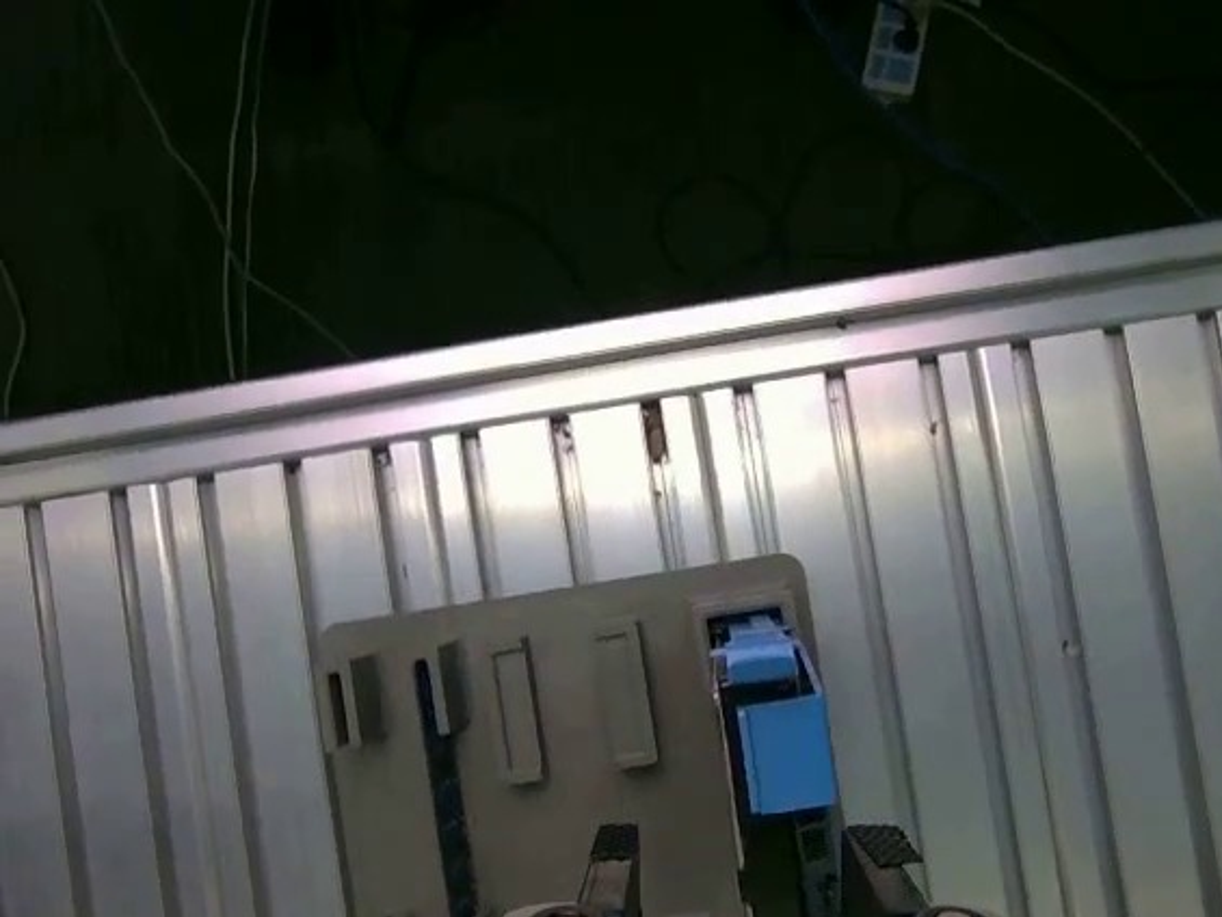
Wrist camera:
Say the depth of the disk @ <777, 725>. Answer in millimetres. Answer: 203
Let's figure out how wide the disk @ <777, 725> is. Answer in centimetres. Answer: 2.2
